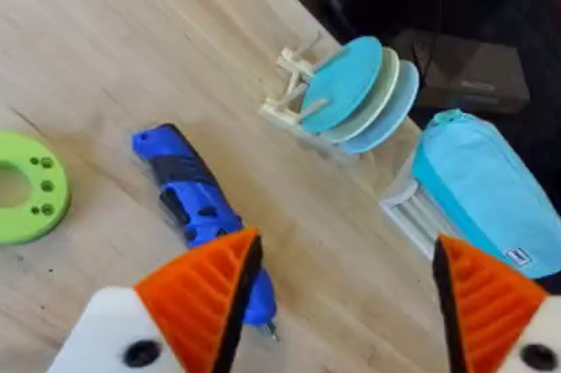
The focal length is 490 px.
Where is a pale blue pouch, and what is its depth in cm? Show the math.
Pixel: (487, 189)
Endpoints: (455, 229), (527, 168)
Size in the image = √((527 − 455)² + (229 − 168)²) = 94 px
Actual size ≈ 10.3 cm
Depth = focal length × actual size ÷ size in the image = 490 × 10.3 ÷ 94 = 53.7 cm
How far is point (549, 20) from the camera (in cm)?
262.1
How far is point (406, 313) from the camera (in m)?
0.59
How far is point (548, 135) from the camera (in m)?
2.40
